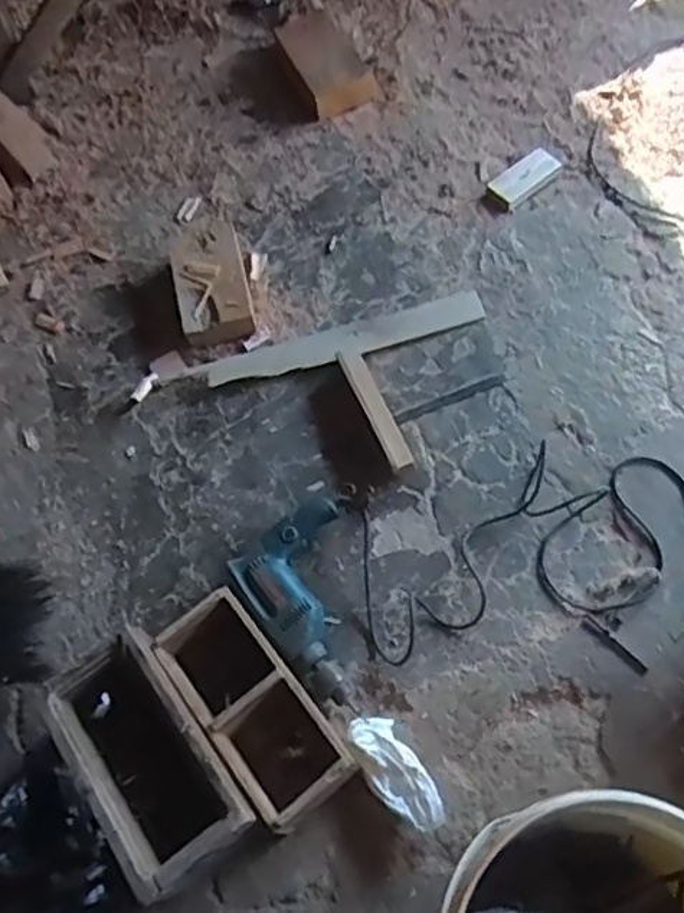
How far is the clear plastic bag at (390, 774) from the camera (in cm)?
107.7
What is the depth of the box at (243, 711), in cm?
109.5
